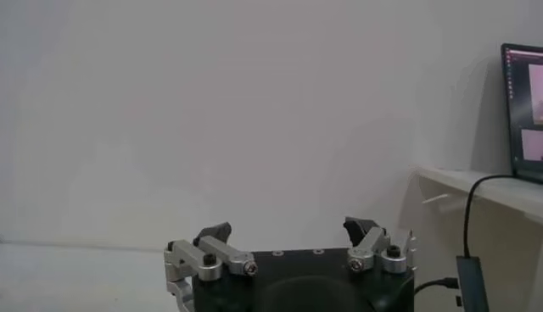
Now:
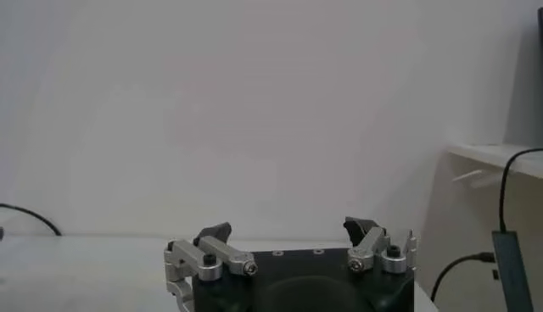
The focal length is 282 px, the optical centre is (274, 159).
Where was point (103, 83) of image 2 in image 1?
[63, 77]
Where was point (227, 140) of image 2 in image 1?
[195, 148]
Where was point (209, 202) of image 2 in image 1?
[171, 212]
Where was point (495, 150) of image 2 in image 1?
[460, 175]
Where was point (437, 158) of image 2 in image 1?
[406, 180]
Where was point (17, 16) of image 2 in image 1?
out of view
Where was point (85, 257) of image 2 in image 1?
[18, 269]
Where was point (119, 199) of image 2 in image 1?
[69, 205]
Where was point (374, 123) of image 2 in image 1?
[346, 141]
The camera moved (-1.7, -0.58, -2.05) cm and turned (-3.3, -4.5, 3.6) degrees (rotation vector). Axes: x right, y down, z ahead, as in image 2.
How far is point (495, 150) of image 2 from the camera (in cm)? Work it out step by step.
Same point in image 1: (460, 175)
Lens distortion: small
Without the rotation = (460, 175) rotated by (3.3, 4.5, -3.6) degrees = (494, 146)
Shift in y = 146 − 150 = -4 px, too small to triangulate
Depth ≈ 48.8 cm
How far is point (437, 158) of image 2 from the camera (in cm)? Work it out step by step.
Same point in image 1: (406, 180)
Lens distortion: small
Without the rotation = (406, 180) rotated by (3.3, 4.5, -3.6) degrees = (434, 155)
Shift in x = 434 − 437 = -3 px, too small to triangulate
Depth ≈ 56.9 cm
